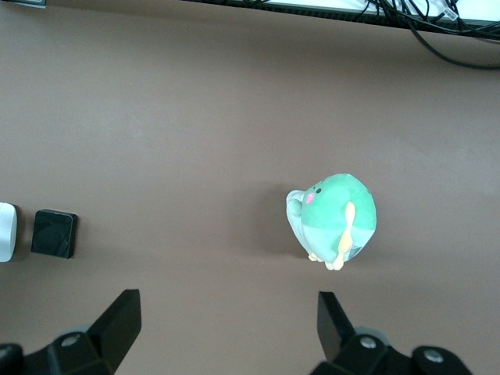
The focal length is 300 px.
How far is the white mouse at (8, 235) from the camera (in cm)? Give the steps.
Actual span ~ 10.8 cm
Endpoints: (8, 204), (8, 261)
Span in the image = 261 - 204 = 57 px
Distance = focal length * actual span / span in the image = 300 * 10.8 / 57 = 56.8 cm
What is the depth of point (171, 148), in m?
0.569
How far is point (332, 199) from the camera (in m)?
0.401
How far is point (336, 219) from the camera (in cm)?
39.3
